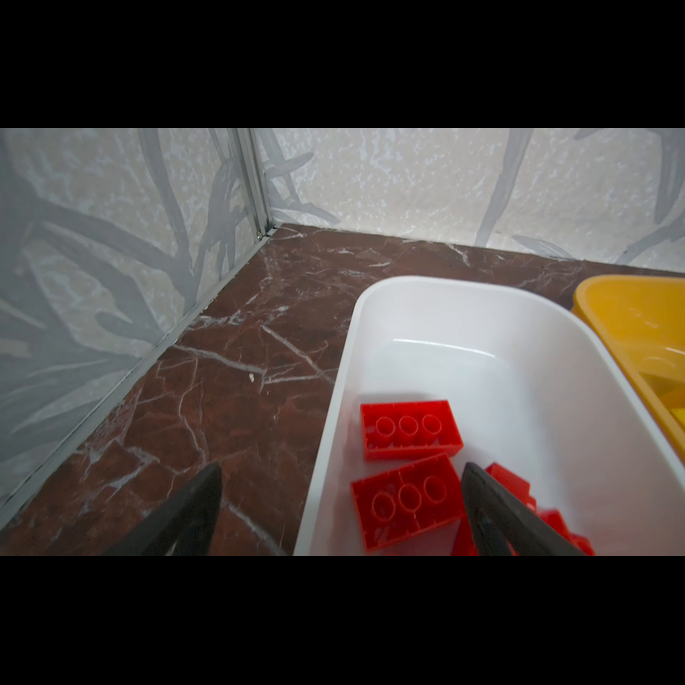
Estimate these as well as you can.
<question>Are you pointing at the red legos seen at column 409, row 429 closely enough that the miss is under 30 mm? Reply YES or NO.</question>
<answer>NO</answer>
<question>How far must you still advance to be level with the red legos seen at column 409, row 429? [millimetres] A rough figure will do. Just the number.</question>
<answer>61</answer>
